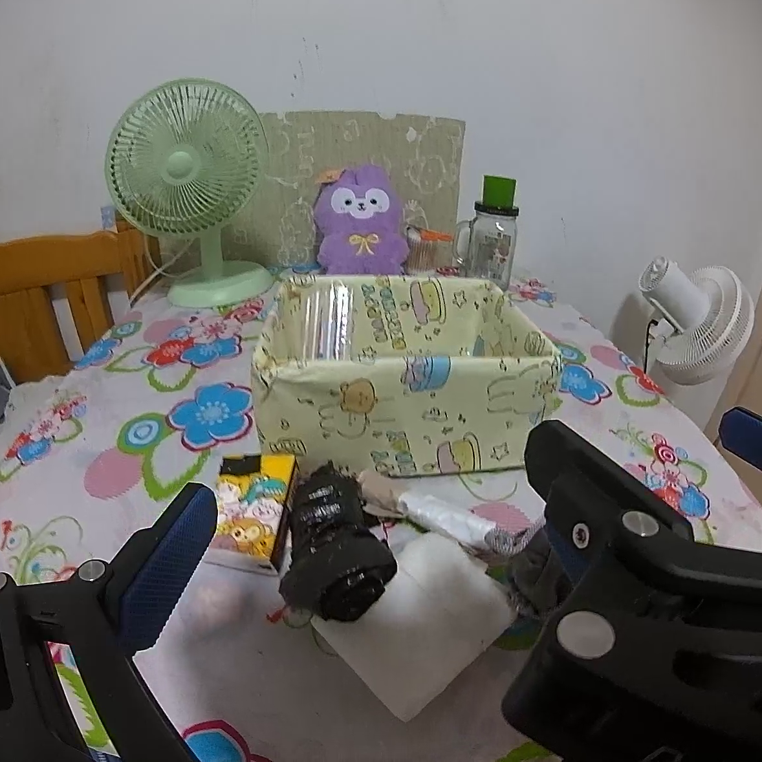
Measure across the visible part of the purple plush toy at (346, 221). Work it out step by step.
Real size: about 13.6 cm
Opposite edges: (315, 224), (402, 218)
Size in pixels = sqrt((402 - 315)^2 + (224 - 218)^2) = 87 px
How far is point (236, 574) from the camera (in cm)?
20.3
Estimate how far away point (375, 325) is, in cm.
36.4
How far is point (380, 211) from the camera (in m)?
0.578
